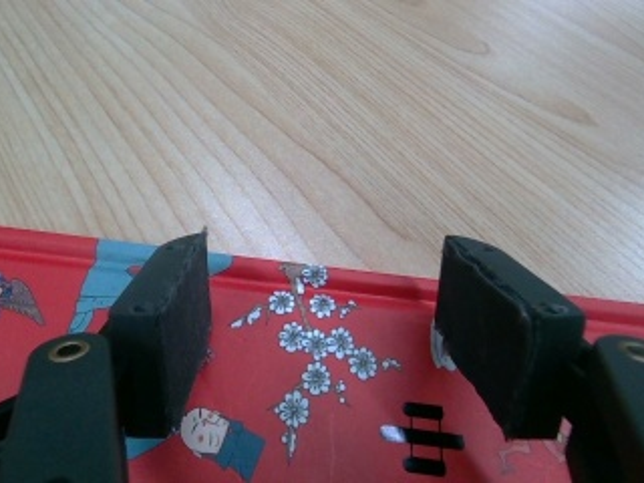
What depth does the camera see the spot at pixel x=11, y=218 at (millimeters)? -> 126
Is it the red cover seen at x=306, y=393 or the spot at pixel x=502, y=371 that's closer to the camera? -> spot at pixel x=502, y=371
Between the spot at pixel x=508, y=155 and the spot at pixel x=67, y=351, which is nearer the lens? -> spot at pixel x=67, y=351
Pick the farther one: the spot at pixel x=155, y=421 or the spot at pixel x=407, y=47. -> spot at pixel x=407, y=47
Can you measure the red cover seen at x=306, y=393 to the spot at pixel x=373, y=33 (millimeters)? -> 157
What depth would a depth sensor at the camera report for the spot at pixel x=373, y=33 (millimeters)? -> 191
